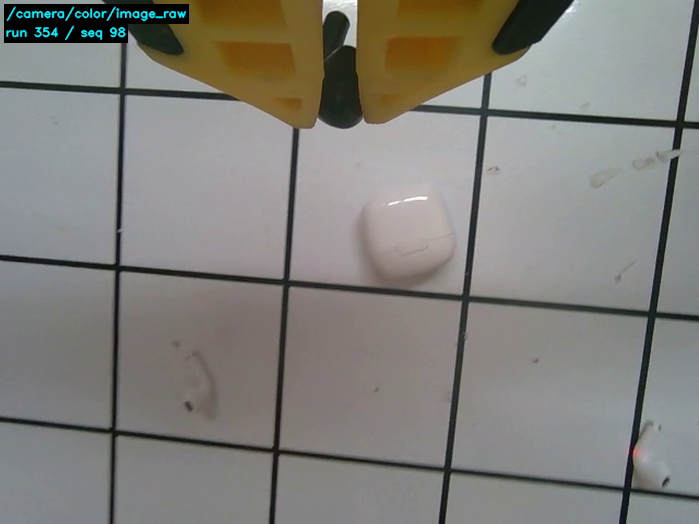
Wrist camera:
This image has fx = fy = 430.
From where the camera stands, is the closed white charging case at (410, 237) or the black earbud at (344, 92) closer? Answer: The black earbud
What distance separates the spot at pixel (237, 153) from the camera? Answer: ~238 millimeters
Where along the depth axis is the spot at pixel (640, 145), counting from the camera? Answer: ~223 millimeters
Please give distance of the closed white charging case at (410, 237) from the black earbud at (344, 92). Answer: ~137 millimeters
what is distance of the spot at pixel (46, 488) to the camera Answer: ~265 millimeters
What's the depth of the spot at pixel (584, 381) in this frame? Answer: ~236 millimeters
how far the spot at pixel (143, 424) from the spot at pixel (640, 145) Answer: ~319 millimeters
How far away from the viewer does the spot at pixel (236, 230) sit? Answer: ~242 millimeters
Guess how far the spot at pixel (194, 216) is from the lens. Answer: ~243 millimeters
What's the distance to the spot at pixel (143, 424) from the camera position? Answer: ~256 millimeters
